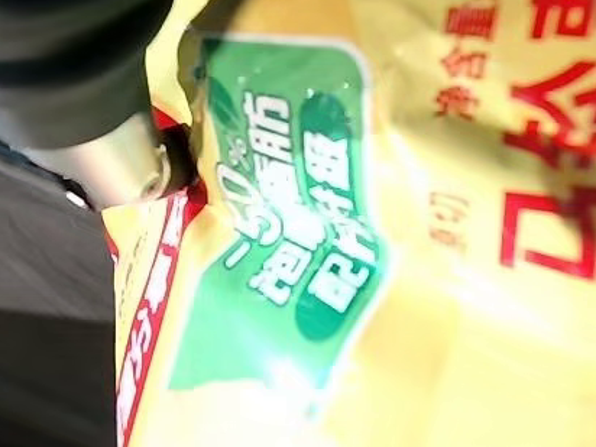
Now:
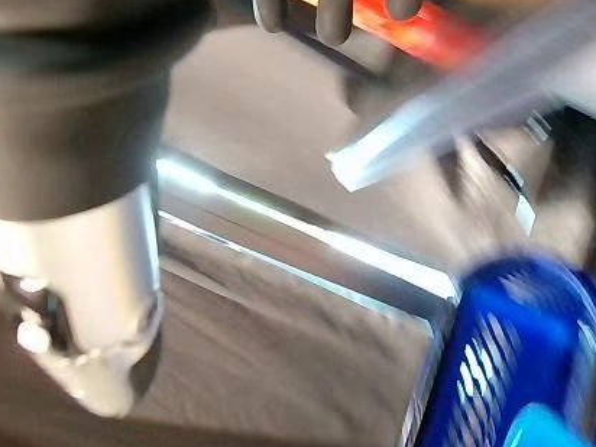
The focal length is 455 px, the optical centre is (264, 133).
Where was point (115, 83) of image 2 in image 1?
on the gripper
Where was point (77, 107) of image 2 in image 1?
on the gripper
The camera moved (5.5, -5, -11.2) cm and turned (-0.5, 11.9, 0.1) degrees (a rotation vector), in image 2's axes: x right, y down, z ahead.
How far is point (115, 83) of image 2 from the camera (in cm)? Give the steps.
In image 1: it moves with the camera, so can't triangulate
Estimated depth ≈ 6.0 cm
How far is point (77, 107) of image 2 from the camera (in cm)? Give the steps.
In image 1: it moves with the camera, so can't triangulate
Estimated depth ≈ 6.0 cm
